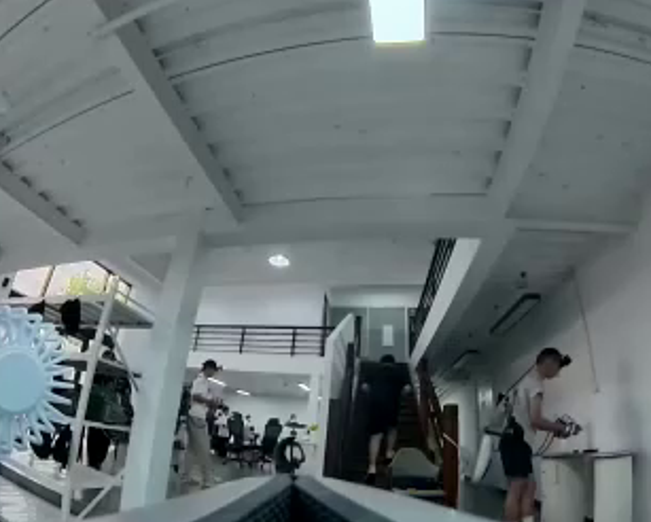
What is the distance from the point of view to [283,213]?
8.127ft

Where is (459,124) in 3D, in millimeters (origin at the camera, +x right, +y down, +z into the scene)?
(789, -824, 1825)

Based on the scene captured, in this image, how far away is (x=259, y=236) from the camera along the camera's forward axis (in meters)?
2.51

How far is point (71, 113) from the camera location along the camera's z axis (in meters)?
1.73

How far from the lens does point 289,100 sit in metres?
1.78

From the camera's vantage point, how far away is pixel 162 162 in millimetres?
2175

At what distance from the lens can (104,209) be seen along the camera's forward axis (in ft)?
8.62

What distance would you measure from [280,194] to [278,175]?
20.3 cm

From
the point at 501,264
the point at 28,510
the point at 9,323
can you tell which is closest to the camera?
the point at 9,323

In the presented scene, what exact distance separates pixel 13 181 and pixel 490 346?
6.53 meters

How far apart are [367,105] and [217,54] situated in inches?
33.44

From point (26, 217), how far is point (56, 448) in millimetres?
2698

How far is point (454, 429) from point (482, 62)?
3352 mm

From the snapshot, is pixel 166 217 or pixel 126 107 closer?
pixel 126 107

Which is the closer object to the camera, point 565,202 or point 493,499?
point 565,202

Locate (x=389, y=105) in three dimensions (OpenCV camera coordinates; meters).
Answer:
(0.363, -0.888, 1.775)

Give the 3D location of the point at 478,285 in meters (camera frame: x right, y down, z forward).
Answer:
(1.491, 0.205, 2.993)

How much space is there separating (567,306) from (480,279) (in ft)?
3.87

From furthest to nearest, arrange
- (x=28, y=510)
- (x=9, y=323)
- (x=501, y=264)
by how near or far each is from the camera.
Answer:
(x=501, y=264) > (x=28, y=510) > (x=9, y=323)

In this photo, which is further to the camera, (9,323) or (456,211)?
(456,211)

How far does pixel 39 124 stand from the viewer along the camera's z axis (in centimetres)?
173.9

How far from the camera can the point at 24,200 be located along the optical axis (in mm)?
2215

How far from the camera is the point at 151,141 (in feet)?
6.54
